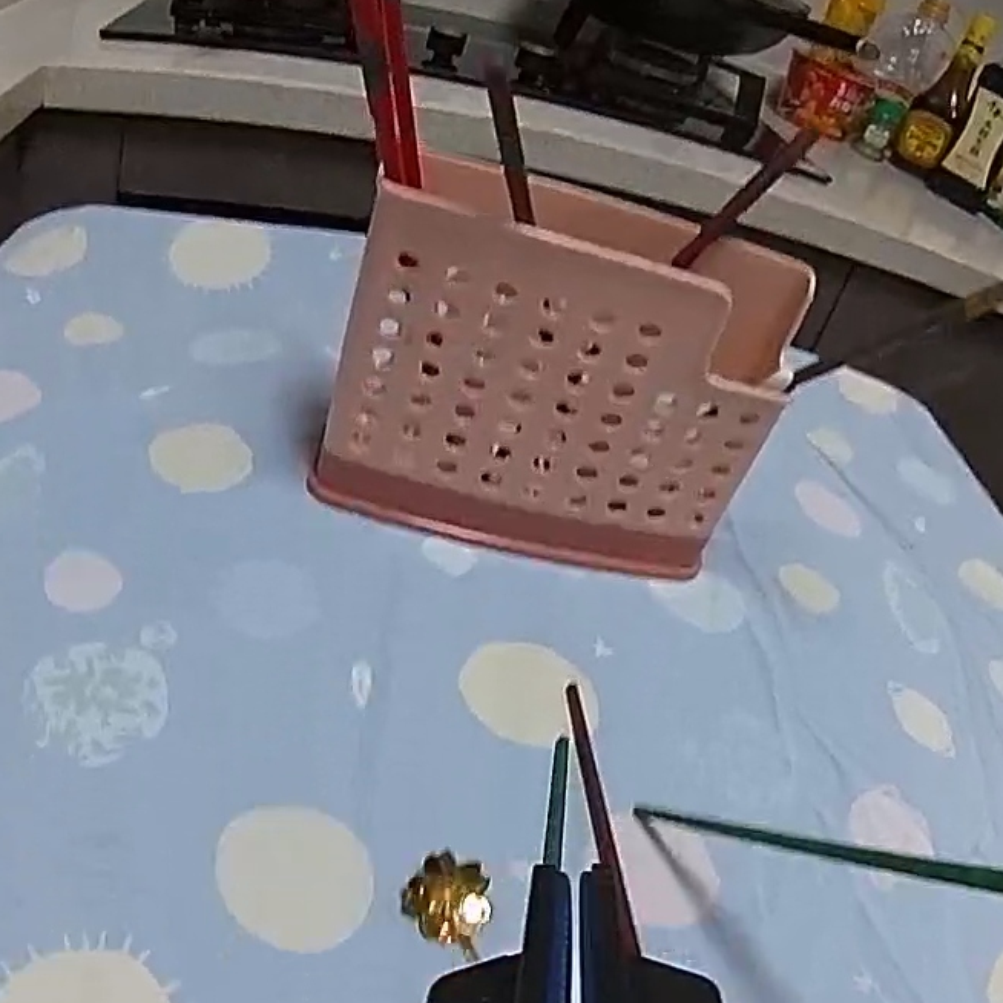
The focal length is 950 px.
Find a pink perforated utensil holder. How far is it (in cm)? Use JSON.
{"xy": [552, 393], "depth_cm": 36.2}
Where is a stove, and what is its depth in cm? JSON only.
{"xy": [229, 5], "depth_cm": 76.6}
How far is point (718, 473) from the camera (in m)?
0.407
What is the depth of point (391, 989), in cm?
26.0
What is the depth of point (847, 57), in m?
1.174
